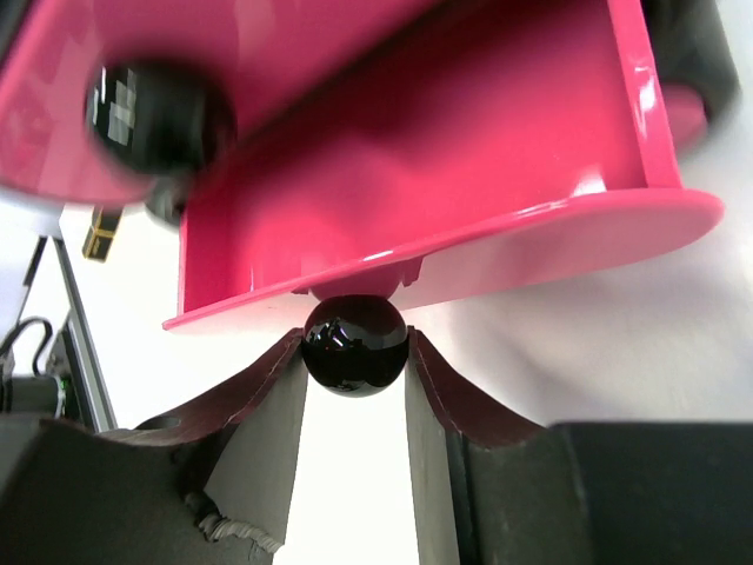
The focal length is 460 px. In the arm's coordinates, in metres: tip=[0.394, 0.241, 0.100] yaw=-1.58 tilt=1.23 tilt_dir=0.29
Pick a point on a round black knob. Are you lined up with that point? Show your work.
Round black knob: at (354, 334)
Spot straight below the gripper: (477, 357)
Error right in the image ~ 0.020 m (measured in the arm's xy plane; from this camera angle, the point appears left of the landing spot)
Error up in the image ~ -0.002 m
Image right, in the arm's axes = (cos(yaw), sin(yaw)) = (cos(-1.58), sin(-1.58)) = (-0.009, -1.000)
Image up, in the arm's axes = (-sin(yaw), cos(yaw)) = (1.000, -0.009)
Move = error right * image right + error up * image up = 0.020 * (-0.009, -1.000) + (-0.002) * (1.000, -0.009) = (-0.002, -0.020) m
Target = tip + move = (0.394, 0.241) + (-0.002, -0.020) = (0.392, 0.221) m
Distance to move = sqrt((-0.002)**2 + (-0.020)**2) = 0.02010 m
Lined up (within 0.02 m)? 0.02010 >= 0.02, so no
